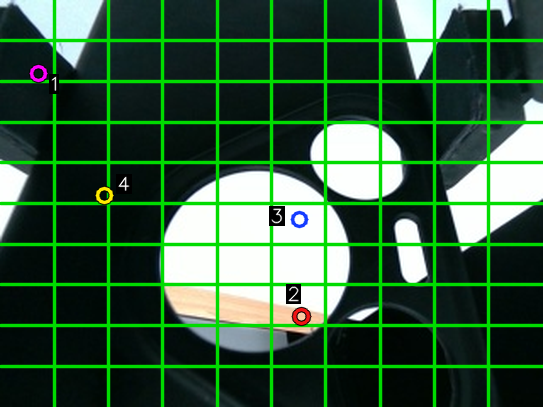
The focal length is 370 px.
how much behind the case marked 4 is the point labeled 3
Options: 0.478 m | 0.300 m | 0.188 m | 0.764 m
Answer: 0.300 m
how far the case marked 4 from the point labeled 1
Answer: 0.032 m
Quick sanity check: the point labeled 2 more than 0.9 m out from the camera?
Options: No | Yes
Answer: No
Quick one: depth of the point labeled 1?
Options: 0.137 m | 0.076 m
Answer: 0.076 m
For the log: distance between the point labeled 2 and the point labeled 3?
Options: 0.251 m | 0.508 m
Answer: 0.251 m
